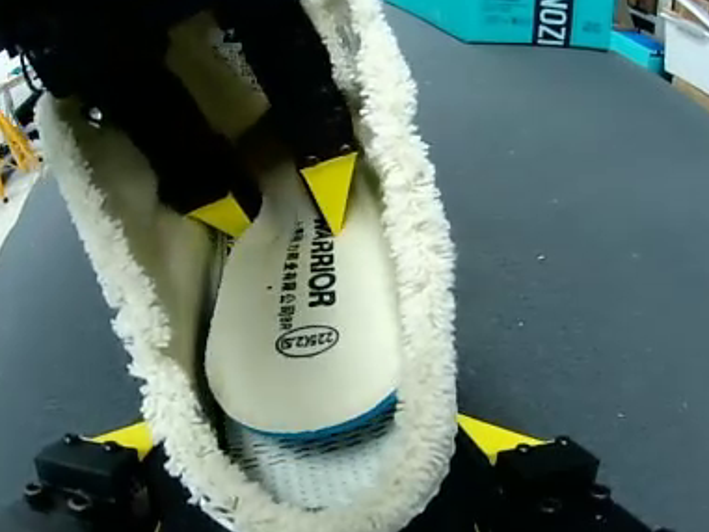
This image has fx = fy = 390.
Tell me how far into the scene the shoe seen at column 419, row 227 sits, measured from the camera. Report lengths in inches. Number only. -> 3.3
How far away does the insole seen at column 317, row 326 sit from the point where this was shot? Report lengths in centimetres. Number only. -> 10.1
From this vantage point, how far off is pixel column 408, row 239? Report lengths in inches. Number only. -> 3.3
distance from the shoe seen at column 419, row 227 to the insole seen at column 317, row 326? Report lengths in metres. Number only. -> 0.038
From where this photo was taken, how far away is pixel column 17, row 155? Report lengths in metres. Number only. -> 2.088
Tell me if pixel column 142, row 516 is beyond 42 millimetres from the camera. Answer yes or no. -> Yes
